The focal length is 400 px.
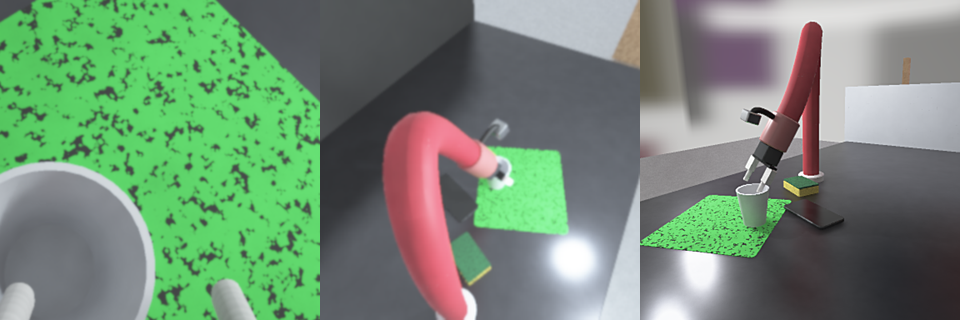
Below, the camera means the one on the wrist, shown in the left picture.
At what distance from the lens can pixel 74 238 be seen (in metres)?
0.22

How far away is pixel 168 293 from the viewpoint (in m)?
0.23

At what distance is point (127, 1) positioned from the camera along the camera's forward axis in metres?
0.28

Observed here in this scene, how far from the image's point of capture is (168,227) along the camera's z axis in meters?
0.24

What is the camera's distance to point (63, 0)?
0.26 metres

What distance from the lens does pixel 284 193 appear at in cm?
26.6

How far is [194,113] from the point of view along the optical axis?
26.5 centimetres

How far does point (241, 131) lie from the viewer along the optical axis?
10.62 inches

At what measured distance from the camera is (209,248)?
24.4cm
